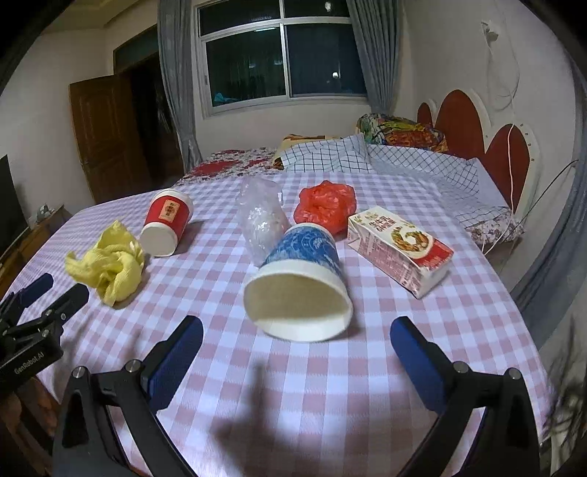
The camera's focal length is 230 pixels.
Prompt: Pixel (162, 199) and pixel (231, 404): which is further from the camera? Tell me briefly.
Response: Pixel (162, 199) is further away.

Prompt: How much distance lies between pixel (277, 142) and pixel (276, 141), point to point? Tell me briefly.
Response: Roughly 0.02m in a straight line.

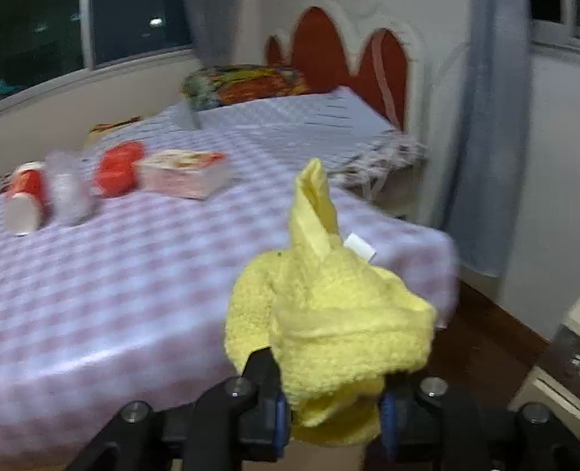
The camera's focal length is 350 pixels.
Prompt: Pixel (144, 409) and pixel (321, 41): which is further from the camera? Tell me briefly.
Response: Pixel (321, 41) is further away.

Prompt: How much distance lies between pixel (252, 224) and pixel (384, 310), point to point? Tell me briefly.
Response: Roughly 0.22m in a straight line.

